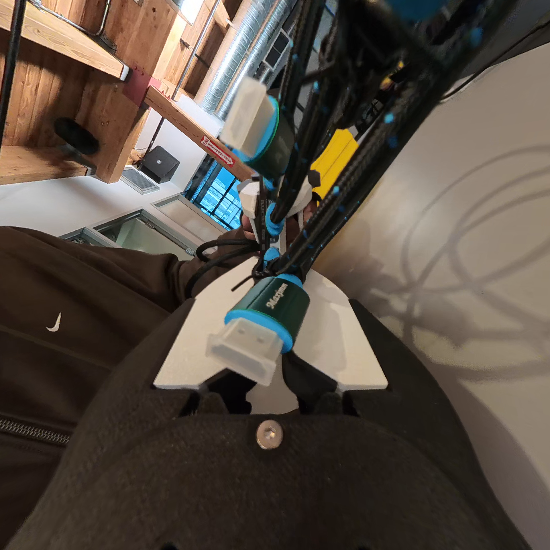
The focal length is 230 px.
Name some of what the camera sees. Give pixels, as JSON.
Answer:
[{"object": "bundled black cable", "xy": [300, 250]}]

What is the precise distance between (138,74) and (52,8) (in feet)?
2.271

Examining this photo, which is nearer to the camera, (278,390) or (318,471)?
(318,471)

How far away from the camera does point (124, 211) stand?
2885 millimetres

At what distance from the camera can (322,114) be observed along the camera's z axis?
68 millimetres

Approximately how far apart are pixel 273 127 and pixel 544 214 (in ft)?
0.579

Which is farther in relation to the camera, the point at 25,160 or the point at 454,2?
the point at 25,160

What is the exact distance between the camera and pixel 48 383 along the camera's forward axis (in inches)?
8.88

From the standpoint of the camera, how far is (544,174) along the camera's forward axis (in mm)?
152

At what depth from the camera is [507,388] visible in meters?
0.105

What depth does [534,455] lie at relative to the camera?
0.088m

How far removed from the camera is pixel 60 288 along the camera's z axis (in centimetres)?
29.1

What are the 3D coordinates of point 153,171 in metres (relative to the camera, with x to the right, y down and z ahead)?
(-2.027, -1.730, 3.865)

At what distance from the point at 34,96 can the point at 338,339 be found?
11.631 ft

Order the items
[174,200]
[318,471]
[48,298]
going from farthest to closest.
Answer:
[174,200] > [48,298] > [318,471]

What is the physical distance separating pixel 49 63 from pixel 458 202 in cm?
347.1

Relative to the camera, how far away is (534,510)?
0.081m

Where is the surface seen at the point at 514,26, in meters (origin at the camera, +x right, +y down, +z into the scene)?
(0.326, -0.339, 0.314)
